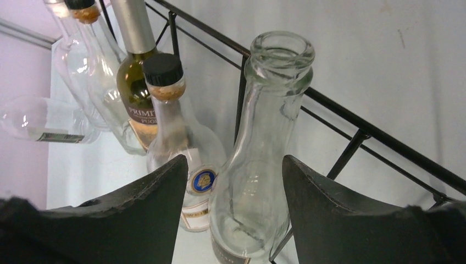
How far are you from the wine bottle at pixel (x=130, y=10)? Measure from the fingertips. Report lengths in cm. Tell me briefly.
Measured at the fingertips, my distance to the wine bottle at pixel (x=130, y=10) is 16.0 centimetres.
